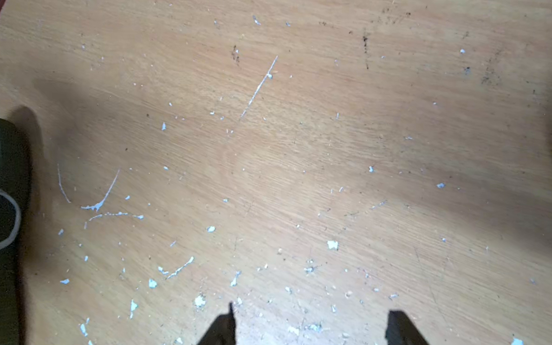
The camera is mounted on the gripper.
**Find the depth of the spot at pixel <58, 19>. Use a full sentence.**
Measured from the camera, the spot at pixel <58, 19> is 0.40 m away.

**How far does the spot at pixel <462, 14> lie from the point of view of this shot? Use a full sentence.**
From where the picture was taken, the spot at pixel <462, 14> is about 0.21 m away.

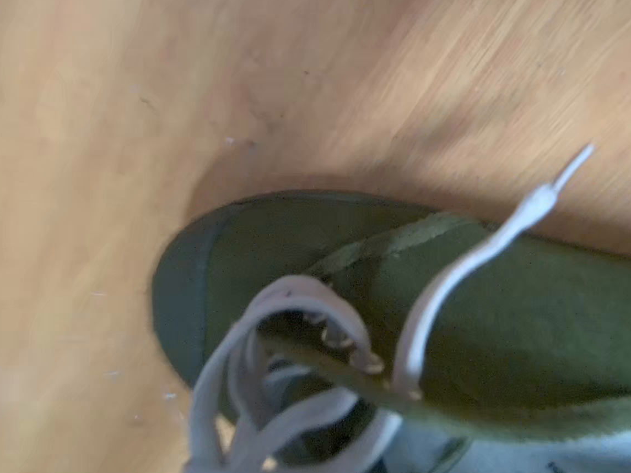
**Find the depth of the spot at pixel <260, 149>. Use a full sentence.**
Measured from the camera, the spot at pixel <260, 149> is 0.17 m away.

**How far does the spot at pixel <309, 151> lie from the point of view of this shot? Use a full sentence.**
From where the picture was taken, the spot at pixel <309, 151> is about 0.16 m away.

